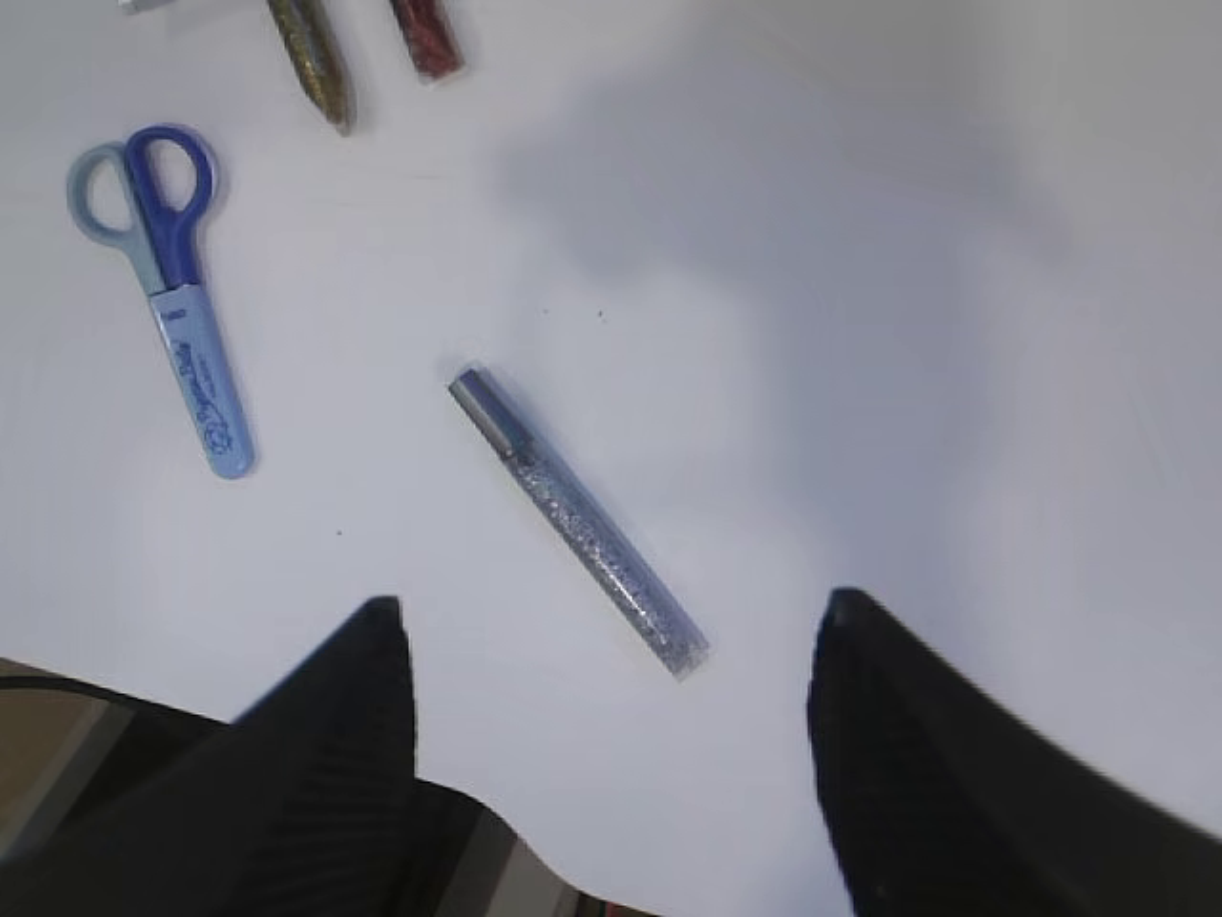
Compared with panning right, does panning the camera left carry less or more chance of the blue scissors blocking the middle of the view?
Answer: More
If you stood in front of the camera looking at it, would the blue scissors be on your left?
Answer: No
